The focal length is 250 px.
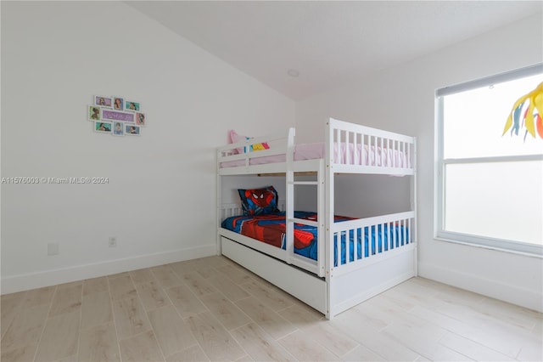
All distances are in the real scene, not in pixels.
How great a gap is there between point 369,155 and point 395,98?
1.09 metres

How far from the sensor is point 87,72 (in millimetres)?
2396

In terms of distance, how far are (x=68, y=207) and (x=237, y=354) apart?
211 centimetres

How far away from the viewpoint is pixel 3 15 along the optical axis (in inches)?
81.7

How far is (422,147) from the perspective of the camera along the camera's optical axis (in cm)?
245

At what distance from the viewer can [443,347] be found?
140 cm

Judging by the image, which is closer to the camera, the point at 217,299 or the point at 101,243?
the point at 217,299

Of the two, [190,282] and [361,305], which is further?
[190,282]

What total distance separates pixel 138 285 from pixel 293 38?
2796mm

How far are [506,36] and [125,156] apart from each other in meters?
3.56

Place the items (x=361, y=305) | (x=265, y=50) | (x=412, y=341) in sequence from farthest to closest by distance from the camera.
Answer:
(x=265, y=50), (x=361, y=305), (x=412, y=341)

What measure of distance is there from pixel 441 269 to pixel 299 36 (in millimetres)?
2628

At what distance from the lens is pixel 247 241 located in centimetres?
257

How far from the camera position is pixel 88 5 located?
7.85 ft

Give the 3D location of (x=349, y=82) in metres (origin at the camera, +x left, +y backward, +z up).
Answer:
(-0.97, -3.11, 1.24)

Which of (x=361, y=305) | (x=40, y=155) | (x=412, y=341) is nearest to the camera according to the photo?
(x=412, y=341)

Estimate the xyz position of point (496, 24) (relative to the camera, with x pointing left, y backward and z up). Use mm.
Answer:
(-1775, -1953, 1234)

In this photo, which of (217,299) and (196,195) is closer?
(217,299)

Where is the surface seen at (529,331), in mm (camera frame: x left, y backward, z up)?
(-1606, -1546, -939)

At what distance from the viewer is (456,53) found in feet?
7.26

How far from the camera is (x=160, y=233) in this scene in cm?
279

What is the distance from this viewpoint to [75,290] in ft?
7.04

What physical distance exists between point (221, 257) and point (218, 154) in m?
1.28
